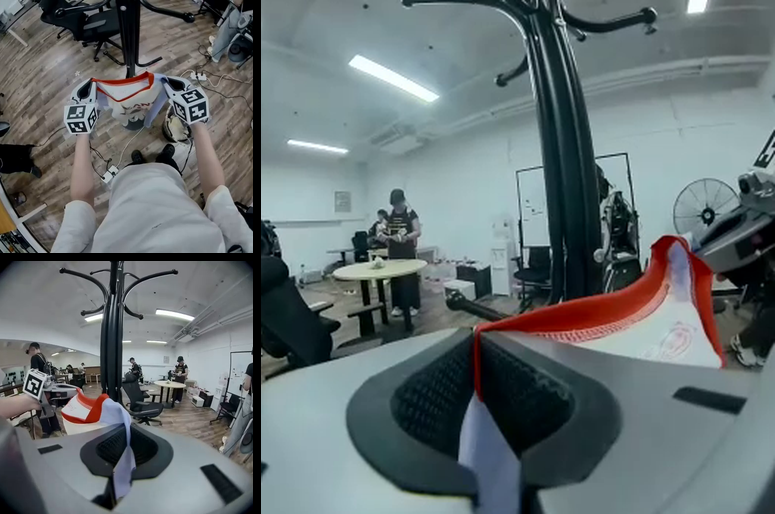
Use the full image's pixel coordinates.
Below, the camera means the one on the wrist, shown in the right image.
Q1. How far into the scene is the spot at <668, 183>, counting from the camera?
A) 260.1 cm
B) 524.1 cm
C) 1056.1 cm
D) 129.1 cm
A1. A)

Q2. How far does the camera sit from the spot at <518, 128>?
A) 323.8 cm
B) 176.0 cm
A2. A)

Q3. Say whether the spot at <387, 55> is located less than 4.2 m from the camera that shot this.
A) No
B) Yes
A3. B)

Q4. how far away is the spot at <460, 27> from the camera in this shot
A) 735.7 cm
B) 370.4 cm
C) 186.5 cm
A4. C)

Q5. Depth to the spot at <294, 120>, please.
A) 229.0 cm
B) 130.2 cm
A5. A)

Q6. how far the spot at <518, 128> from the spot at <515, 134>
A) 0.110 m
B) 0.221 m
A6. A)

